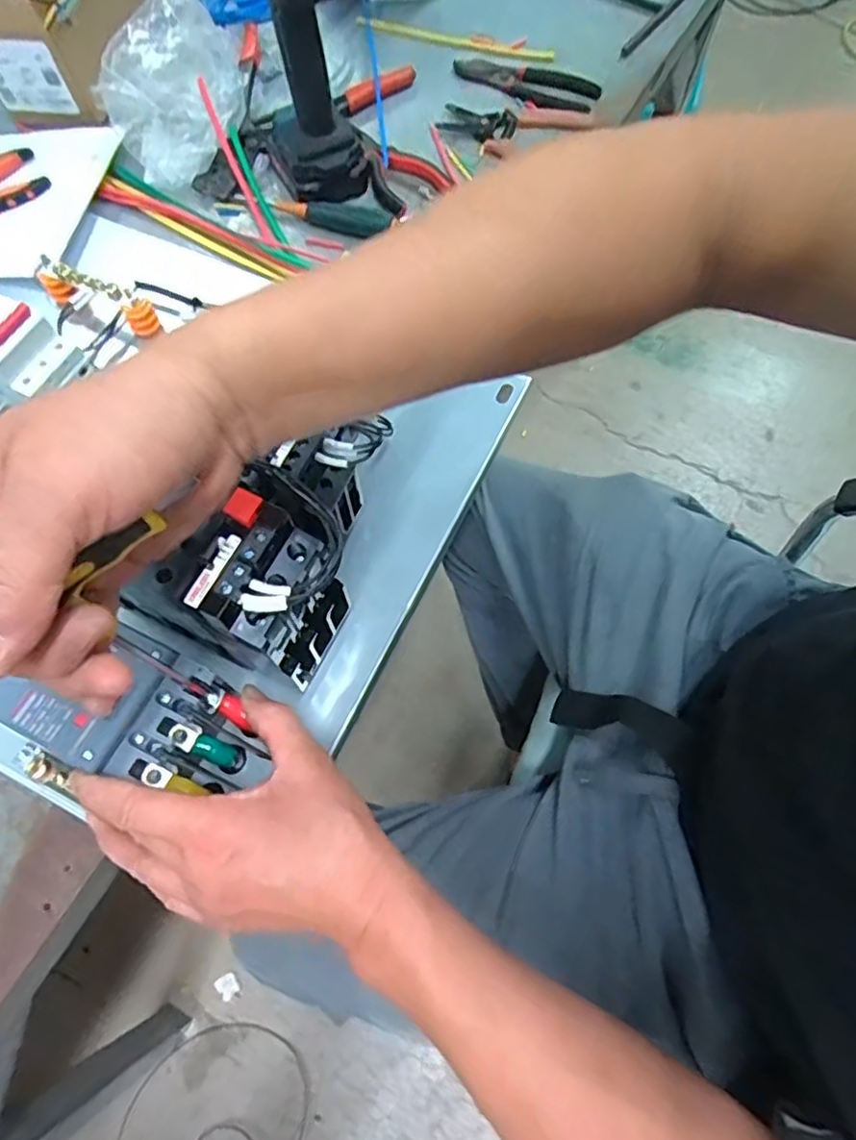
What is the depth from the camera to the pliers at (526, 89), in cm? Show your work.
Opposite edges: (453, 72), (600, 97)
Actual span parallel to the image plane ≈ 15.6 cm
Span in the image = √((600 - 453)² + (97 - 72)²) = 149 px
Focal length ≈ 640 px
Depth = focal length × actual span / span in the image = 640 × 15.6 / 149 = 67.0 cm
